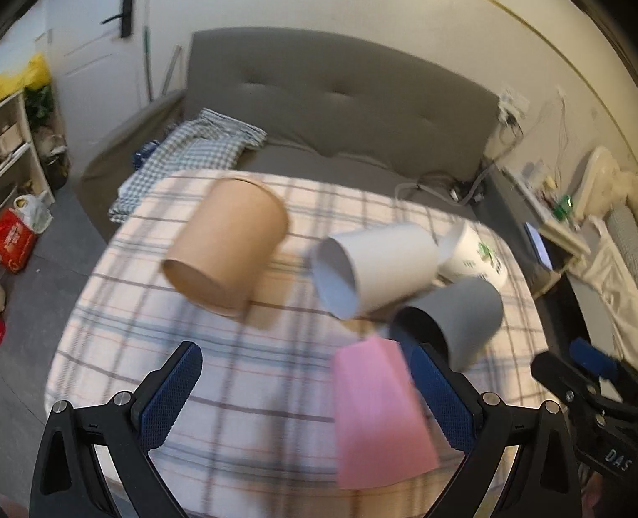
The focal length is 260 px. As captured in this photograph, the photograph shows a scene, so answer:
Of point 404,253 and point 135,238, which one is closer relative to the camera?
point 404,253

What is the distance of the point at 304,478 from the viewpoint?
13.1 cm

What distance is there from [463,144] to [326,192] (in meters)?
0.756

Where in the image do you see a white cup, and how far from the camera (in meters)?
(377, 274), 0.186 meters

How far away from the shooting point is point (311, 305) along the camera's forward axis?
0.229 meters

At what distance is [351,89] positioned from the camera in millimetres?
715

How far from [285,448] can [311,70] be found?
93.3 centimetres

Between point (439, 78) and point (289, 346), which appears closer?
point (289, 346)

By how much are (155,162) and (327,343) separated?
0.704 metres

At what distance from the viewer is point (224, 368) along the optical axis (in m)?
0.176

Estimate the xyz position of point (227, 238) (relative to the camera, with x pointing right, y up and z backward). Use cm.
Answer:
(-6.2, 1.4, -16.8)

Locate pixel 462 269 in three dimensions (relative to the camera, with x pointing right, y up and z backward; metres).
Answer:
(0.153, -0.009, -0.244)

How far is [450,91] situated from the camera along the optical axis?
659mm

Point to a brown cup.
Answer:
(227, 247)

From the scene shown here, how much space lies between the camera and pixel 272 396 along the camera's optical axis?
0.556 ft

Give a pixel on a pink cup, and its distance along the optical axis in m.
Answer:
[377,412], 0.128 m

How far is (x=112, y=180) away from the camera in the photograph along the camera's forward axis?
1.811 ft

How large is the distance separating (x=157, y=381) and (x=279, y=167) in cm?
75.2

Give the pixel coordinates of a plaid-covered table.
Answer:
(157, 362)

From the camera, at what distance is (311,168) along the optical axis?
0.773 metres

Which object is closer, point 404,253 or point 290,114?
point 404,253

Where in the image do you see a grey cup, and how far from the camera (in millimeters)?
(456, 320), 161 millimeters
